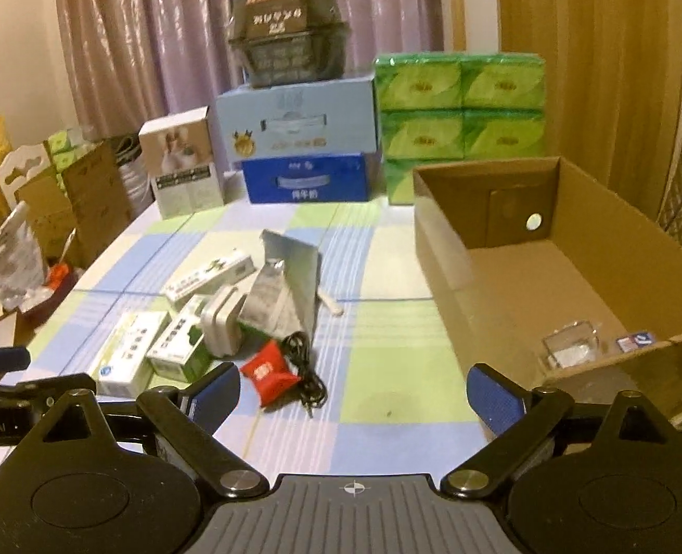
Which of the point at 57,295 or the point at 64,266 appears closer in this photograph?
the point at 57,295

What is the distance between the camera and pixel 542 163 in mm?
439

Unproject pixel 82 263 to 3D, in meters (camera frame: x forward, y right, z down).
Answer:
(1.143, -0.901, -0.045)

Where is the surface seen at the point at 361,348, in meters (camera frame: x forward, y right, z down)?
(0.395, 0.021, 0.073)

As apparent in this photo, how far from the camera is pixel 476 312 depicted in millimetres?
276

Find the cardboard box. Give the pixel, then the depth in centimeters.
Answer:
(464, 279), 29.8 centimeters

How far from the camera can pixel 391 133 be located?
1.873 ft

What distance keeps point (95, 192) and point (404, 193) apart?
1.18 m

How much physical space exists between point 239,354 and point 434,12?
143.8 centimetres

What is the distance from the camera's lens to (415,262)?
0.51 metres

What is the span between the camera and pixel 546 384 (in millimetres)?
179

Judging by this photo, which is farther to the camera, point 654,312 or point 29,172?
point 29,172

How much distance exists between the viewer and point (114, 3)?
1231 millimetres

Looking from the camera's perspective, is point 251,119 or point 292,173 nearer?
point 251,119

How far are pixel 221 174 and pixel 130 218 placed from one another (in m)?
1.01

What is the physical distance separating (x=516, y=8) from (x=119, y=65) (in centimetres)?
171.4

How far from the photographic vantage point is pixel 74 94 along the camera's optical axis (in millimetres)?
1496

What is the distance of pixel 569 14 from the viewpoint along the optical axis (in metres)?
0.55
